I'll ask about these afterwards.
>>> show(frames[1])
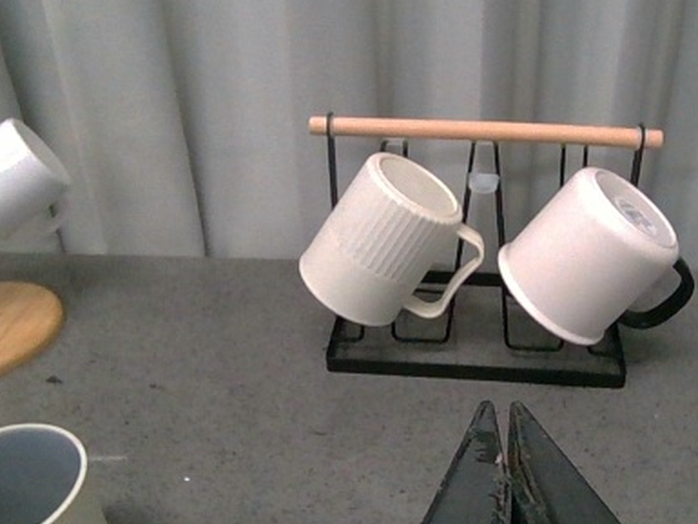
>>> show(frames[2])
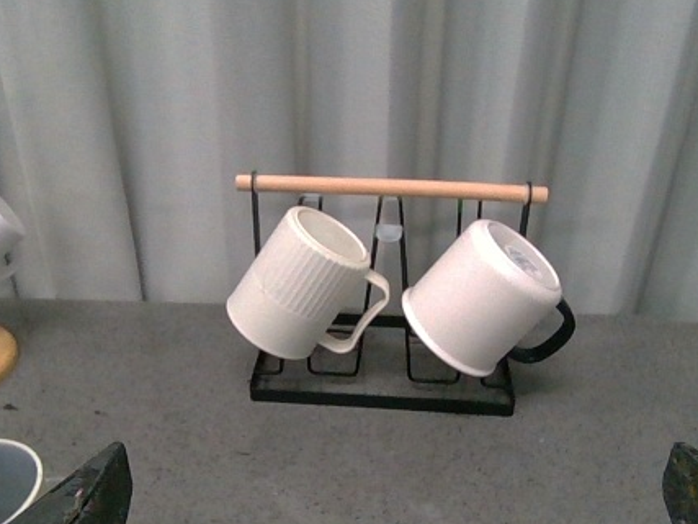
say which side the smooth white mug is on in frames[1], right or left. Right
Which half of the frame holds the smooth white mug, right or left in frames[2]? Right
